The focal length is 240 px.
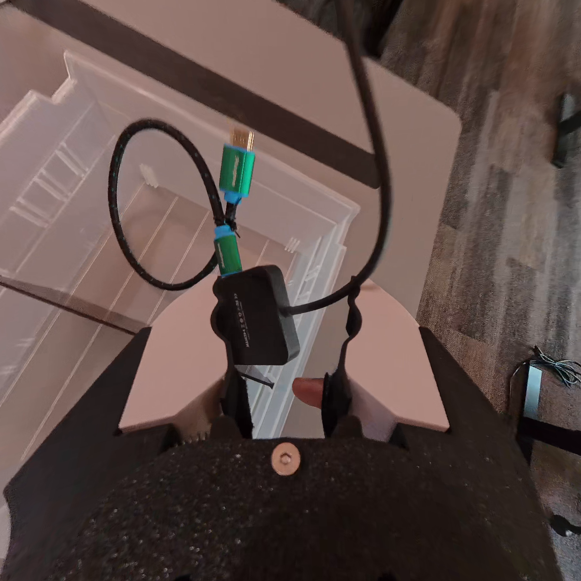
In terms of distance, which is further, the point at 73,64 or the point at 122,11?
the point at 122,11

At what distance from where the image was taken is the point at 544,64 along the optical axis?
1.62 m

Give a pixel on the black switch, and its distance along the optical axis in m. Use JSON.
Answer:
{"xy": [257, 317], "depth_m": 0.121}

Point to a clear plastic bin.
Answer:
(78, 176)

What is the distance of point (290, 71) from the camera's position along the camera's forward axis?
1.023 feet

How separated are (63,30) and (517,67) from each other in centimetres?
241.5

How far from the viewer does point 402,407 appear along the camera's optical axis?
64mm

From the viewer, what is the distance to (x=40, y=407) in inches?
7.90

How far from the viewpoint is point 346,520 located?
1.66 inches

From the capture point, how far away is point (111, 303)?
8.84 inches

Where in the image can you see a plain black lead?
(377, 163)

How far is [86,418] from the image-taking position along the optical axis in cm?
6.0

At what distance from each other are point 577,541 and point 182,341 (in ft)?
6.48

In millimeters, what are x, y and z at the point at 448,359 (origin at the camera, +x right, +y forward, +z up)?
(50, 78, -22)

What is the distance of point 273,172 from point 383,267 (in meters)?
0.18

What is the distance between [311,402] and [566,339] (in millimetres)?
1828

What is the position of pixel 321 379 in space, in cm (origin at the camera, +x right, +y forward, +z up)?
(2.3, 18.2, -6.7)

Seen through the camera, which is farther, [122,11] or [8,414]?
[122,11]

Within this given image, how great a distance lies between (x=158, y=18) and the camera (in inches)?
11.05

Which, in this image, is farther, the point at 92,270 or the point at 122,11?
the point at 122,11
